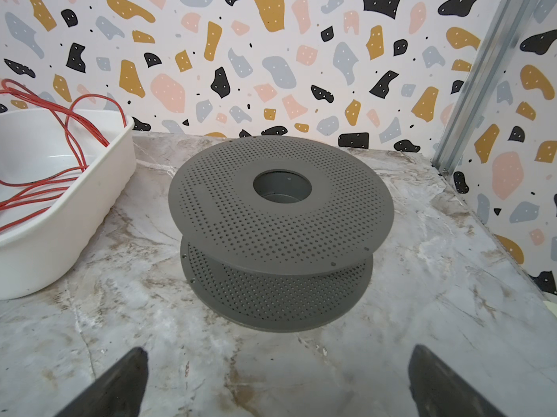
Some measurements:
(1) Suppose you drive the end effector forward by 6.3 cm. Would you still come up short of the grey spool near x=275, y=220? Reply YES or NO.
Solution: YES
